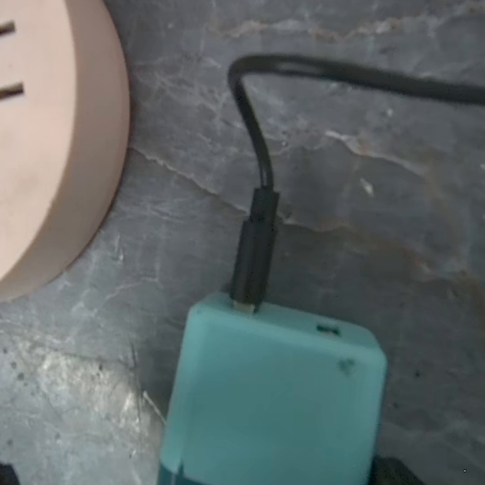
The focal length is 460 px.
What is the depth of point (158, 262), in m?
0.122
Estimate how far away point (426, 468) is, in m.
0.106
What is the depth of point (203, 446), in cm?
9.0
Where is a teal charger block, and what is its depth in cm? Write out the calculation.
Location: (271, 432)
Opposite edges: (166, 419), (372, 461)
Span in the image = √((372 - 166)² + (461 - 419)²) = 210 px
Physical span ≈ 3.9 cm
Distance from the camera = focal length × physical span / span in the image = 460 × 3.9 / 210 = 8.5 cm
